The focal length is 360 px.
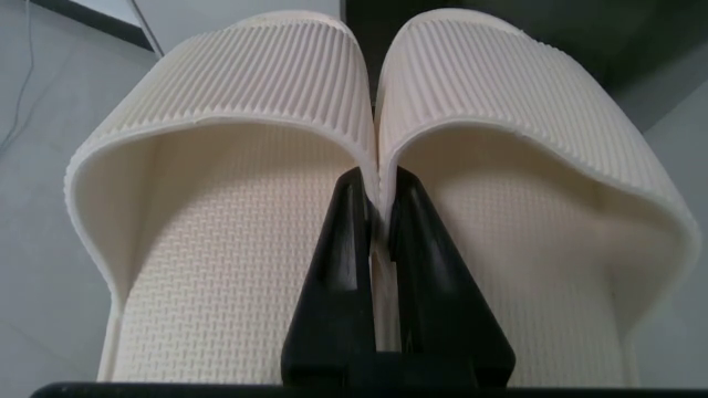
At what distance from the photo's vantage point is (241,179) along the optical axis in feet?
0.775

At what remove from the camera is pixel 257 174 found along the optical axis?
0.236 m

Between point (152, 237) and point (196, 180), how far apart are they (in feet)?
0.170

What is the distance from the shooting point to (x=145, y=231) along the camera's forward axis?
0.667 feet

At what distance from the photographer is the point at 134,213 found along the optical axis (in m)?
0.204

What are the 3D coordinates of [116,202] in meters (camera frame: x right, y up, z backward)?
(-0.123, -0.003, -0.190)

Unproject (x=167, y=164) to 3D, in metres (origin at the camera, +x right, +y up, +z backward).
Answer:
(-0.115, 0.021, -0.226)

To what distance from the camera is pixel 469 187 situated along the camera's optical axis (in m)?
0.197

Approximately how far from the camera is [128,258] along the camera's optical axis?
0.612 ft

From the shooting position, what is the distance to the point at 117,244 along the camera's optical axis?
0.617ft

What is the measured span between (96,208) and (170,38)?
15.92 inches

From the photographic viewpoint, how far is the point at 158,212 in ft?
0.713

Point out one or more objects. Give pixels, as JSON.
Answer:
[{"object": "cream slippers", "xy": [331, 166]}]
